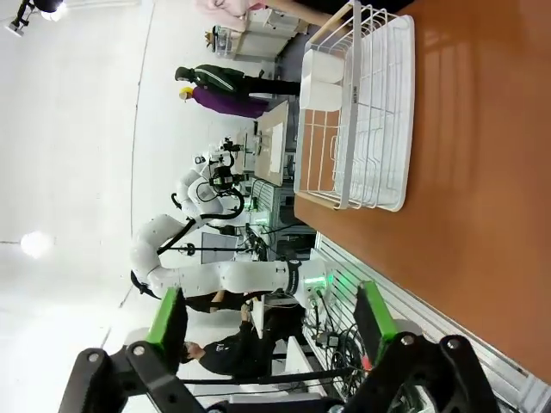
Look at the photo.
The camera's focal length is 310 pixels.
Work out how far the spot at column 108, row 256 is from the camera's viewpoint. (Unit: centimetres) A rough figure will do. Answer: Maybe 351 centimetres.
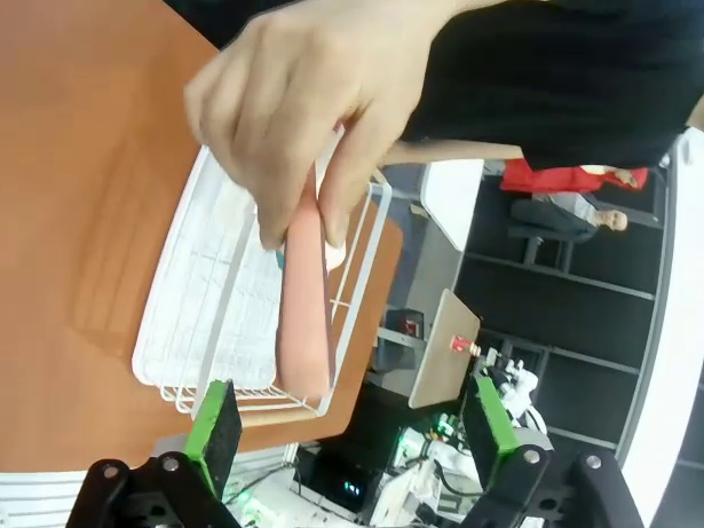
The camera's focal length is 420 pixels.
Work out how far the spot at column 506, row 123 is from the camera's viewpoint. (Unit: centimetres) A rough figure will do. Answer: Maybe 53 centimetres.
